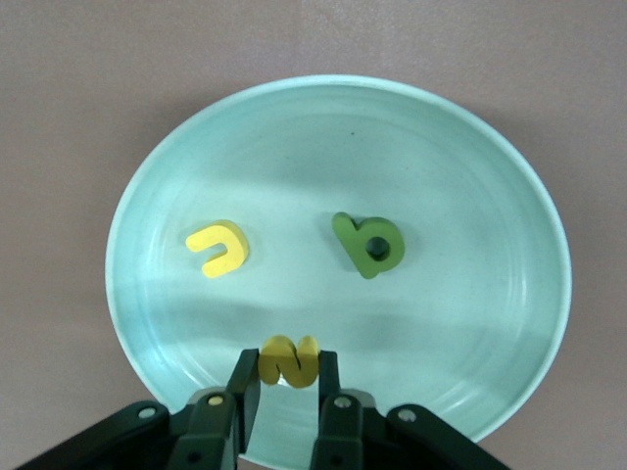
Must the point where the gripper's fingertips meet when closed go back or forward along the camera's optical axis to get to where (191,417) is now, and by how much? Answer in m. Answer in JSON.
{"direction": "back", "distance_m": 0.052}

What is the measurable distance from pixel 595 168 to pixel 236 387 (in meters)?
0.166

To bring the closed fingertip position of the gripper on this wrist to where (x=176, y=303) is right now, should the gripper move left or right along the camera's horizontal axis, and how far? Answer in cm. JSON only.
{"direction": "left", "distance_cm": 5.8}

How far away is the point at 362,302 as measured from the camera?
18.5 centimetres

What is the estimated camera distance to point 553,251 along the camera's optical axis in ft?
0.482

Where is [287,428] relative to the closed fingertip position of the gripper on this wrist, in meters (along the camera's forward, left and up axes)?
(0.045, 0.005, -0.047)

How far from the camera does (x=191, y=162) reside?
0.153m

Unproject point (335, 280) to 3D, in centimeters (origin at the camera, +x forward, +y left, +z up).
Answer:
(18.2, -0.9, -2.1)

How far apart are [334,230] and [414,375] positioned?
0.091 meters

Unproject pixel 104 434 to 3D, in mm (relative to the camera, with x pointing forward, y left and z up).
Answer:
(102, 57, -54)

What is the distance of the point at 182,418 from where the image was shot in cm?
11.6

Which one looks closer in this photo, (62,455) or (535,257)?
(62,455)

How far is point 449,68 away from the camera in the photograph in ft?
0.484

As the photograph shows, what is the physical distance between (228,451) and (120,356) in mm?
147

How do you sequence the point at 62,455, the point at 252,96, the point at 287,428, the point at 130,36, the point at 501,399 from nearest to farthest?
the point at 62,455
the point at 252,96
the point at 130,36
the point at 501,399
the point at 287,428

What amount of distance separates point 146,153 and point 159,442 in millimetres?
120

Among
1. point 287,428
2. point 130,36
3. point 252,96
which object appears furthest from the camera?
point 287,428

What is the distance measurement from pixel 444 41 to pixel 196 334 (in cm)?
17.5

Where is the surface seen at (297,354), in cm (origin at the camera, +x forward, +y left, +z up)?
(14.8, 0.7, -4.6)

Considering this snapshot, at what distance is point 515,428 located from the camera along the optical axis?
209mm

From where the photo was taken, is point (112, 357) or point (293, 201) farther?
point (112, 357)

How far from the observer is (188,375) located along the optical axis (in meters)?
0.197

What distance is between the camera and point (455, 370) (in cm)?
19.1

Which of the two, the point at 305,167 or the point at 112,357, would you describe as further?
the point at 112,357

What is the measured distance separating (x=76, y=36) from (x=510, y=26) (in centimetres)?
17.2

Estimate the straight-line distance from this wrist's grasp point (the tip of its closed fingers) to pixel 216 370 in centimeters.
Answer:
5.8

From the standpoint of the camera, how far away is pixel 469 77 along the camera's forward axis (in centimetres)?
14.8
